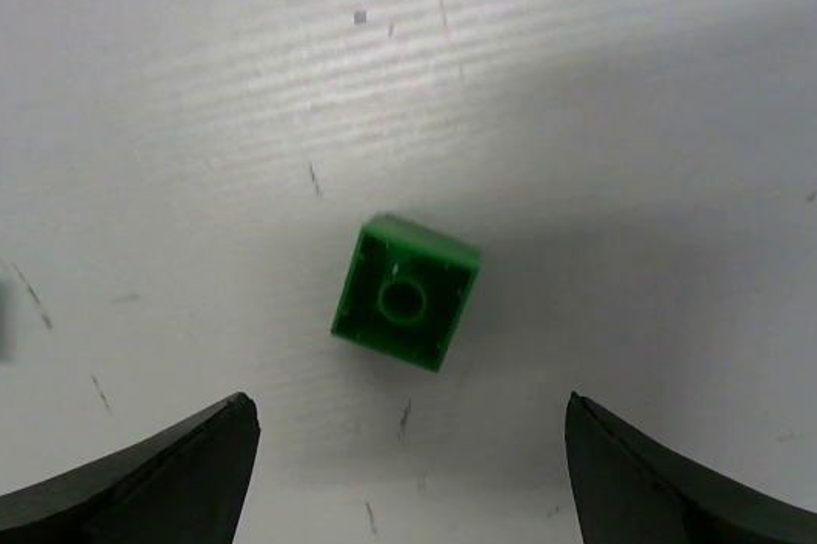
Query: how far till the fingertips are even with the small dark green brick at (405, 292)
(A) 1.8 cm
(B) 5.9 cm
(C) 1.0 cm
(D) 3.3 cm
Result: D
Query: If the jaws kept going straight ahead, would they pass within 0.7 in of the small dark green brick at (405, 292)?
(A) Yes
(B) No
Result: A
